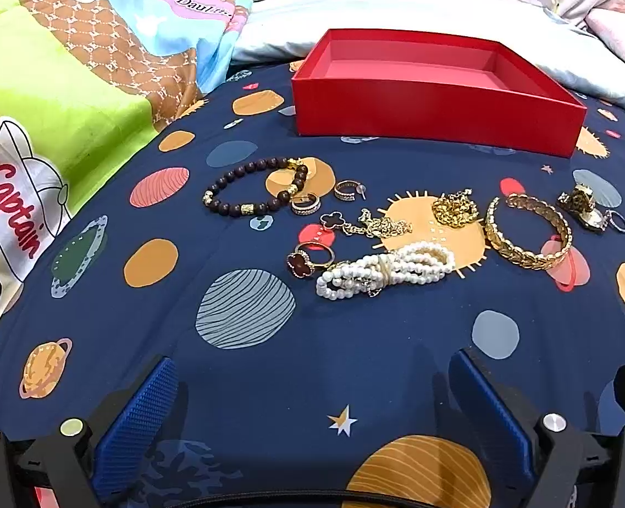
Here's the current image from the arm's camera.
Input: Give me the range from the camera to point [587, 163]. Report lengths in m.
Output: 0.217 meters.
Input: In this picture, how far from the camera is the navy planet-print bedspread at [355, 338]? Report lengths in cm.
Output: Estimated at 13.8 centimeters.
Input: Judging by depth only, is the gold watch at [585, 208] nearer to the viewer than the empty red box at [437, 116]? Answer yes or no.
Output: Yes
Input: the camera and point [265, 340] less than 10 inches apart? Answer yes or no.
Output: Yes
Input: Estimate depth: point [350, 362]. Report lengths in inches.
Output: 5.2 inches, roughly.
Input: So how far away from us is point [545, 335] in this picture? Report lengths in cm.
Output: 12.7 centimeters.
